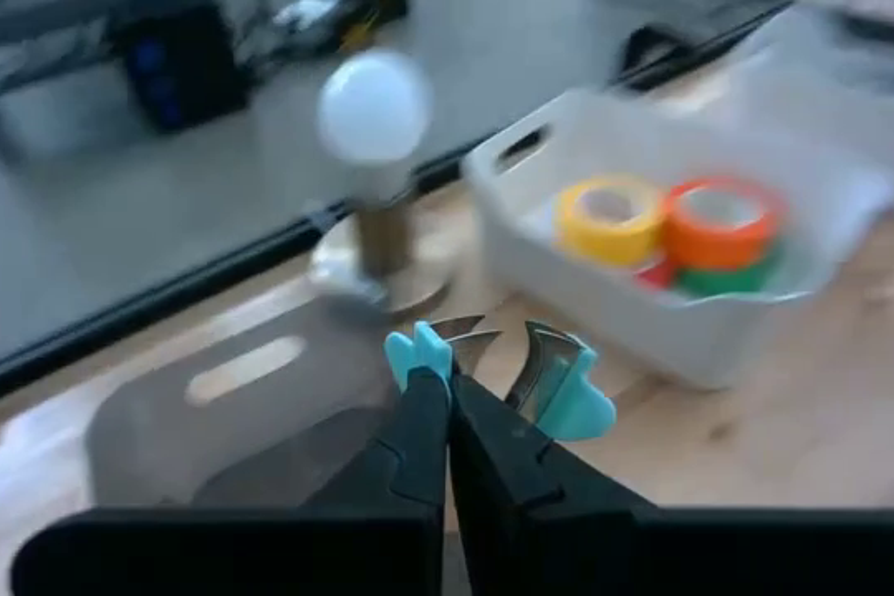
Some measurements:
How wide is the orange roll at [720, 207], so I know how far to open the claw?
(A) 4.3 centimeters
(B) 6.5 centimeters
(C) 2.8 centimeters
B
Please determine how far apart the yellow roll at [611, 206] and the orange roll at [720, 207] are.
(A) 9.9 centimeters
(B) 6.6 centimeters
B
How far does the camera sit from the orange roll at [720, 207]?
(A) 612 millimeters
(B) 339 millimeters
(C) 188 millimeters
B
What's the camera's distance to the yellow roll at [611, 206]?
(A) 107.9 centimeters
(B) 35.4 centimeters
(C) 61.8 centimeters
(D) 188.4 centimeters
B
